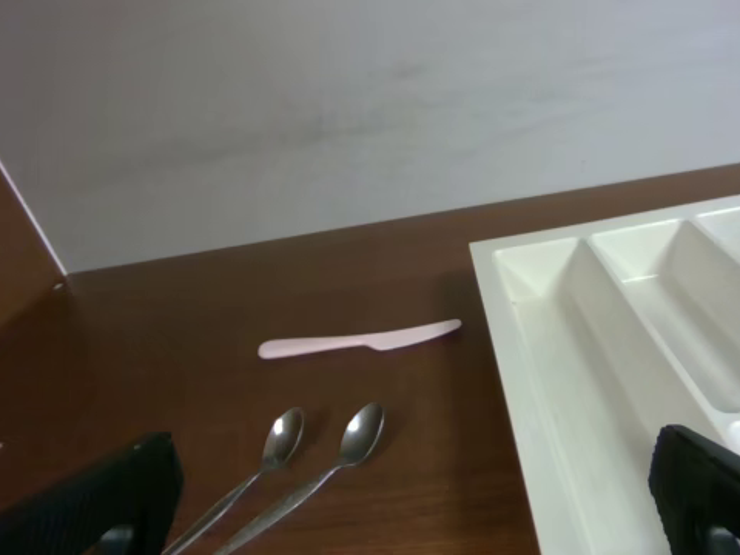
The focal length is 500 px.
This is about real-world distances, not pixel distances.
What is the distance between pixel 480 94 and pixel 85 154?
48.4 cm

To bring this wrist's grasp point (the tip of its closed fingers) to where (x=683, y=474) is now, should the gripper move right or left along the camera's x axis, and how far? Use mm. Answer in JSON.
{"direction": "right", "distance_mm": 45}

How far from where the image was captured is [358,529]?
0.891 feet

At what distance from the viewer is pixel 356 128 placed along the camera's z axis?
23.16 inches

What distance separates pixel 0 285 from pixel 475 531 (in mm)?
645

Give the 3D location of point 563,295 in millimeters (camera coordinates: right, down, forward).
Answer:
(162, 15, 404)

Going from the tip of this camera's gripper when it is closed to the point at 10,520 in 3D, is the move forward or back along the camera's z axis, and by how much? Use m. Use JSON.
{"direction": "back", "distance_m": 0.028}

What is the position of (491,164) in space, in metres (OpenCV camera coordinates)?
(0.145, -0.135, 0.586)

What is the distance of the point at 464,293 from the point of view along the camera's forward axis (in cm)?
44.6

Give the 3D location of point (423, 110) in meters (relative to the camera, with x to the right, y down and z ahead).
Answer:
(0.062, -0.191, 0.568)

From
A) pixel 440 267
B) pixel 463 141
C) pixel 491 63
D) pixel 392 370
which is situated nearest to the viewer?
pixel 392 370

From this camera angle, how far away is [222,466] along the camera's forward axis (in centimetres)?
33.9

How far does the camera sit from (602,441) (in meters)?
0.281

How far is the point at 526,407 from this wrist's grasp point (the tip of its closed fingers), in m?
0.185

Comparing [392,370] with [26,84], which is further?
[26,84]

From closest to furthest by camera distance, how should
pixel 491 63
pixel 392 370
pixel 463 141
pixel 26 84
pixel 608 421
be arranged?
1. pixel 608 421
2. pixel 392 370
3. pixel 491 63
4. pixel 463 141
5. pixel 26 84

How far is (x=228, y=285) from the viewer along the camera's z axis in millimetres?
580

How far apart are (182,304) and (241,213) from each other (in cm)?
15.0

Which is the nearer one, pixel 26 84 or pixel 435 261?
pixel 435 261

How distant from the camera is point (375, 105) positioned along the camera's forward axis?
573mm

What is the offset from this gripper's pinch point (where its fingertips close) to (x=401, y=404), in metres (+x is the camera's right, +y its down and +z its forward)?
(0.014, 0.054, 0.251)

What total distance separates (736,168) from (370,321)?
18.01 inches

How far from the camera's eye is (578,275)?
0.390 m

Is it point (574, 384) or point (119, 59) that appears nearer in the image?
point (574, 384)

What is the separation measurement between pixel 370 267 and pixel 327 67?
0.229m

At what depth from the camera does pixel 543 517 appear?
7.90 inches

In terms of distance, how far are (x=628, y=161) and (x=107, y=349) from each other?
60.1 centimetres
